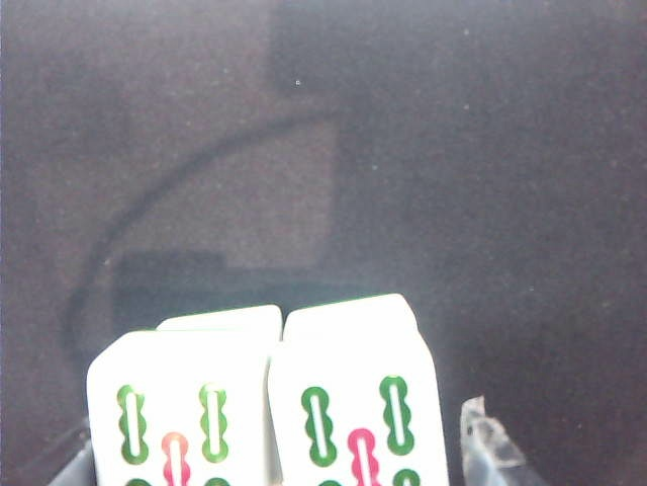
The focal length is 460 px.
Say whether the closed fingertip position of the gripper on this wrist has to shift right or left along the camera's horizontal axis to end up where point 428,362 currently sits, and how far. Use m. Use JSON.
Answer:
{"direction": "right", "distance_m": 0.028}

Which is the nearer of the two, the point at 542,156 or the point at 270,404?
the point at 270,404

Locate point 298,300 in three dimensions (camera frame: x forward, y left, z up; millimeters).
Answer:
(131, 10, -16)

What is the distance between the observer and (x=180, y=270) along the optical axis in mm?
129

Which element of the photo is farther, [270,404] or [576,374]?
[576,374]

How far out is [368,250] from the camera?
0.424ft

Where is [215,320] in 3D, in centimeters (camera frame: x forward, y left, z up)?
(12.1, 3.1, -2.0)

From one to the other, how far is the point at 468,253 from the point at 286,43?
75mm

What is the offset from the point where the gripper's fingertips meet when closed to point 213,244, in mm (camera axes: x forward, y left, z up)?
(33, 24, 38)

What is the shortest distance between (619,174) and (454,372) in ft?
0.235

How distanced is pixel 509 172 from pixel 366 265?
0.047 meters

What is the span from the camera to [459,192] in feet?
0.417

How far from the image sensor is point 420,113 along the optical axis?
124mm

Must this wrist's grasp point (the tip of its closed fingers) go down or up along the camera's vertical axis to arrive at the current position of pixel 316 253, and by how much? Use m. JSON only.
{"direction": "up", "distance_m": 0.035}

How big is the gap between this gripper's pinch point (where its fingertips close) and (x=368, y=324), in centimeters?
2.7

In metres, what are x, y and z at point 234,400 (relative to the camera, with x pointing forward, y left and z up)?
(0.088, 0.019, -0.030)

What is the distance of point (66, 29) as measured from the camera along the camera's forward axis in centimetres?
11.9

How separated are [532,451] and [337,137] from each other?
0.360 feet

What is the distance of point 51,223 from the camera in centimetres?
12.7

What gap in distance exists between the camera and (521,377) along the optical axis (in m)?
0.136

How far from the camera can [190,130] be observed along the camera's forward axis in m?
0.123

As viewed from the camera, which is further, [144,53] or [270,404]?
[144,53]

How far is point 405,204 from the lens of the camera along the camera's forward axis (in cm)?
12.7

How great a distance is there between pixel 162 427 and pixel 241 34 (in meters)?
0.095

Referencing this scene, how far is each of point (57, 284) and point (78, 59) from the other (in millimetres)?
61
